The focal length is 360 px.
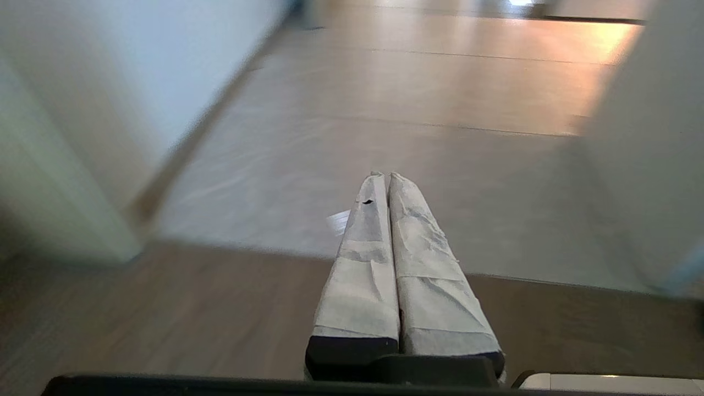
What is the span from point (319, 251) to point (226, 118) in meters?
0.72

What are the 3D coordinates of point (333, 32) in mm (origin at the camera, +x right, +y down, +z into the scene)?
(-90, -914, 1895)

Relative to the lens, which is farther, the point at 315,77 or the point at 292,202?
the point at 315,77

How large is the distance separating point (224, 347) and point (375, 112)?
961 millimetres

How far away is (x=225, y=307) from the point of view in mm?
809

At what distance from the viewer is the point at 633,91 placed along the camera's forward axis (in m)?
0.95

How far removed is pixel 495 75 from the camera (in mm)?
1567

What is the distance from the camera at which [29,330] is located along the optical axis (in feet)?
2.54

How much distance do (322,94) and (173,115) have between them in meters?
0.59

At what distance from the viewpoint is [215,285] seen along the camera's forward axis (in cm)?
84.7

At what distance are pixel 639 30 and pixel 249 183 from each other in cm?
115.5

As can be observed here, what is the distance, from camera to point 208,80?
4.092 feet

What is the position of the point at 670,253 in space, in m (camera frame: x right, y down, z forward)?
(0.710, 0.109, 0.780)

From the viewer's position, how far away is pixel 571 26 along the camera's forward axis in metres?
1.95

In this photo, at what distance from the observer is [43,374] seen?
711mm

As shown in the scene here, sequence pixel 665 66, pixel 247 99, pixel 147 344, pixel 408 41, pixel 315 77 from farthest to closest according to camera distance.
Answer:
pixel 408 41, pixel 315 77, pixel 247 99, pixel 665 66, pixel 147 344

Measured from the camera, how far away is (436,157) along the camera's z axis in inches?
46.19

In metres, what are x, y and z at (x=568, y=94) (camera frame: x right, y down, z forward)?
(0.893, -0.445, 1.444)

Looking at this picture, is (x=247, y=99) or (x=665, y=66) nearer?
(x=665, y=66)

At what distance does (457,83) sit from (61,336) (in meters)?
1.53

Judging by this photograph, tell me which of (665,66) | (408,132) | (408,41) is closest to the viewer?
(665,66)

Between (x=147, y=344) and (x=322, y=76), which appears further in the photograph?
(x=322, y=76)

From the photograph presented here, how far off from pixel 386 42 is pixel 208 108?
996 millimetres
